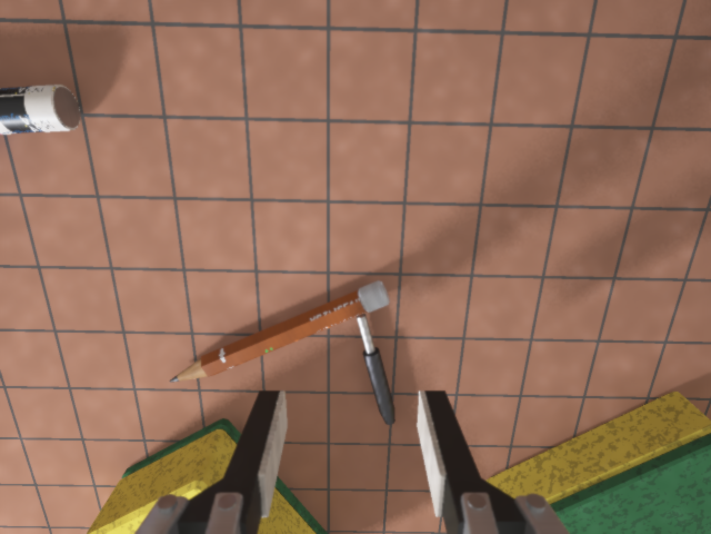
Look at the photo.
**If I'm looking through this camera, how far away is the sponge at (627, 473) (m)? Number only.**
0.173

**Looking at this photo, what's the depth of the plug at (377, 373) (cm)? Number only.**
18.0

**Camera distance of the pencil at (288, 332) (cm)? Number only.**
17.0

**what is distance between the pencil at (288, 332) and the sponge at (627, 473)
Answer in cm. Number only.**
14.8

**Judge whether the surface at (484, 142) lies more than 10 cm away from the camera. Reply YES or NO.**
YES

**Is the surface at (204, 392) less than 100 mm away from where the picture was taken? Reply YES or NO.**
NO

